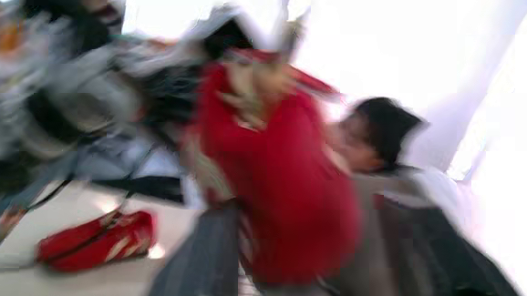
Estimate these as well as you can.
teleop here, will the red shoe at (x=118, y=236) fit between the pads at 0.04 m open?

No.

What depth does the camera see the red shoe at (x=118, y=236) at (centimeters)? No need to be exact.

Roughly 51 cm.

